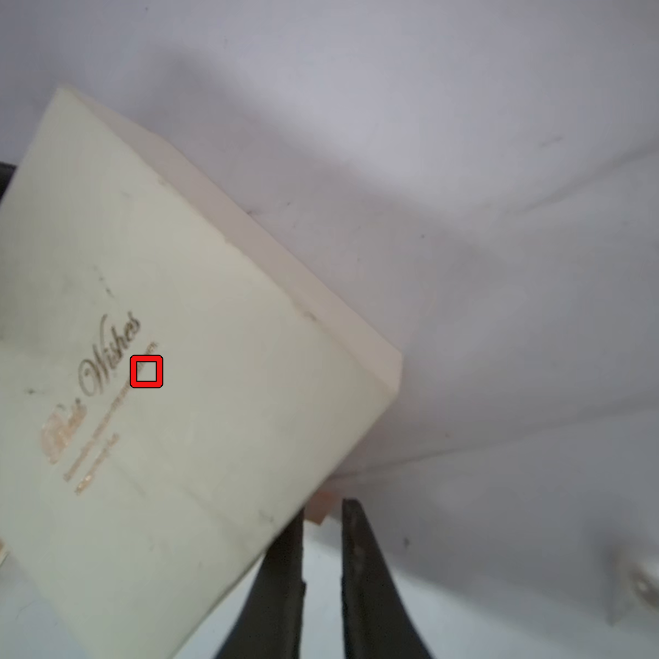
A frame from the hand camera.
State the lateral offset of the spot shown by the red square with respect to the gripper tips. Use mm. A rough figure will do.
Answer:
It comes to 37 mm left.
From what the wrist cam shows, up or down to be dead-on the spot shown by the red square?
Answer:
Up, in its own frame.
